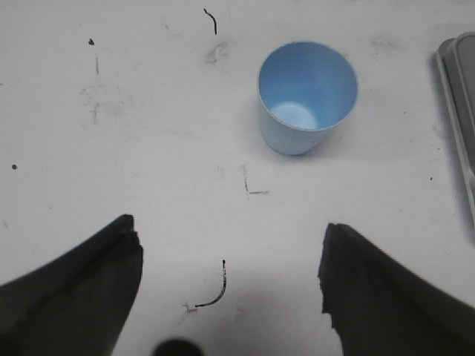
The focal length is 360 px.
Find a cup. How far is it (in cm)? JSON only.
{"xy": [307, 85], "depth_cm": 32.7}
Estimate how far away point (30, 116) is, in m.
0.342
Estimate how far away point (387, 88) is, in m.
0.361
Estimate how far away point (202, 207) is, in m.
0.317
